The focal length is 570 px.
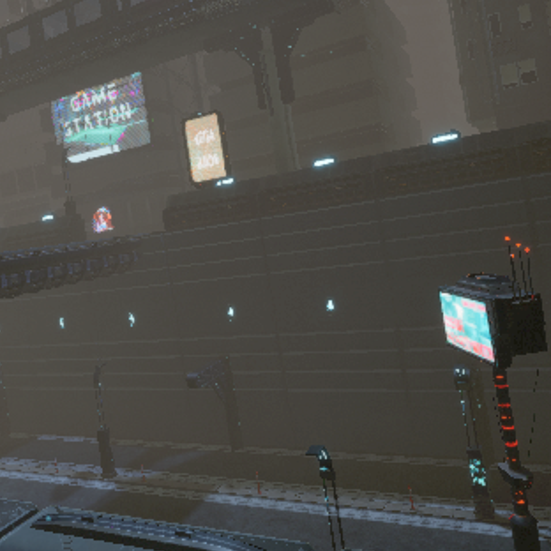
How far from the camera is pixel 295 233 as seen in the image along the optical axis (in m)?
28.3

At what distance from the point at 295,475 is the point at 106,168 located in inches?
1158

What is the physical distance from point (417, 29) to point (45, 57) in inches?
2337

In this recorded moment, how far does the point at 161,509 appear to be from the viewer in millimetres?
25307

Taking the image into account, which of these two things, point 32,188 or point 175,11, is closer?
point 175,11

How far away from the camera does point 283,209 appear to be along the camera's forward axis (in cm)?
2883

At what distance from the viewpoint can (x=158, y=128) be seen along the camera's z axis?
4297 cm

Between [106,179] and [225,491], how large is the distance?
28.4 metres

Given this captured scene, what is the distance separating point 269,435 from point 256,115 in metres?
22.6

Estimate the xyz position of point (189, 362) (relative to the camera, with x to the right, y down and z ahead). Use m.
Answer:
(-4.95, 4.76, 31.80)

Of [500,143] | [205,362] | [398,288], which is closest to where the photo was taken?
[500,143]

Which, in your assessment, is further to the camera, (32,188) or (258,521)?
(32,188)

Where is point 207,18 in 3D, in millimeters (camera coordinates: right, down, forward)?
(-3783, -14115, 29485)

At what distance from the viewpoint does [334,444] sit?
29.5 meters

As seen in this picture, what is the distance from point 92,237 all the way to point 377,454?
96.9 feet

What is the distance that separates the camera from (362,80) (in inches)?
1484

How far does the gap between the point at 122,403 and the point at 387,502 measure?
674 inches

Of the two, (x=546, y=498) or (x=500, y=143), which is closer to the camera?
(x=546, y=498)

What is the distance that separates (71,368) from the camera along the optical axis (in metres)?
35.3

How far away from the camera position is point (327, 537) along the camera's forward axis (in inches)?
865

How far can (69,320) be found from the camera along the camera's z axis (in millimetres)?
35079

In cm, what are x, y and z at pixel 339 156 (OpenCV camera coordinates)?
(409, -807, 3778)

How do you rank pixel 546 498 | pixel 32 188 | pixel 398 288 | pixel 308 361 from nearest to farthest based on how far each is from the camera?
pixel 546 498
pixel 398 288
pixel 308 361
pixel 32 188
